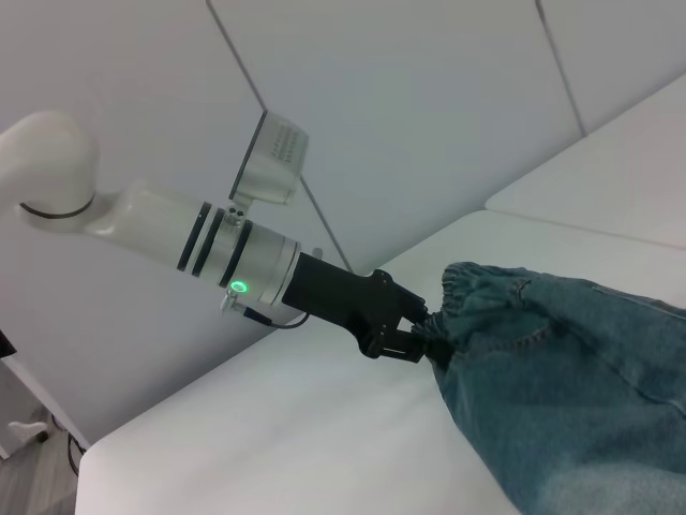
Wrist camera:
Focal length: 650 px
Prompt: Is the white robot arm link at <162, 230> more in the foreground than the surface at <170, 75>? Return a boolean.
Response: true

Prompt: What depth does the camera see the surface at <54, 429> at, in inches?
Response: Somewhere near 127.1 in.

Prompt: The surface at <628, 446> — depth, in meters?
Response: Depth: 0.386 m.

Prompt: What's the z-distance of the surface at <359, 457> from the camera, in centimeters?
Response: 53.1 cm from the camera.

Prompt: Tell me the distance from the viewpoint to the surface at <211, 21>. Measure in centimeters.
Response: Looks like 73.7 cm.

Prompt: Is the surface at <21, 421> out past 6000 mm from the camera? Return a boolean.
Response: false

